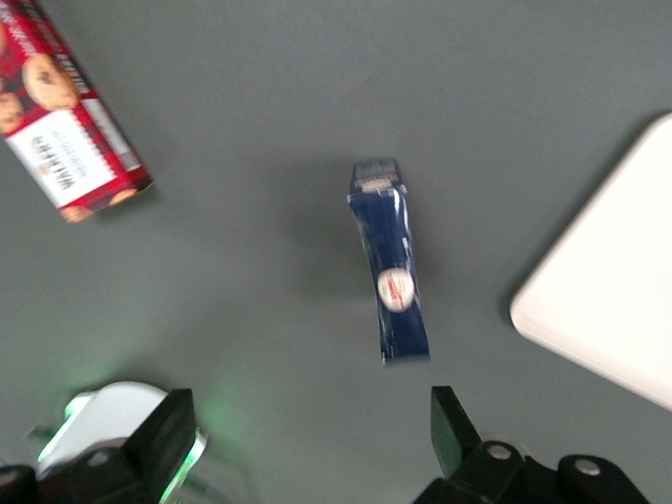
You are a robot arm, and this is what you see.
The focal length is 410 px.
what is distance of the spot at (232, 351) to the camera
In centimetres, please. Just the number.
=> 47.7
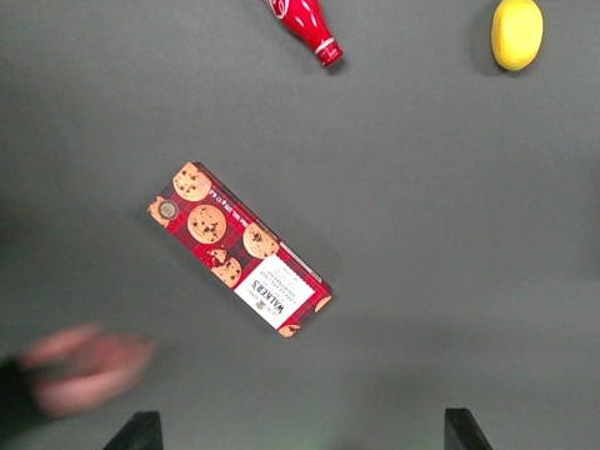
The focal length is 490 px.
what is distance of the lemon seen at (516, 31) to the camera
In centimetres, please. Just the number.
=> 51.4
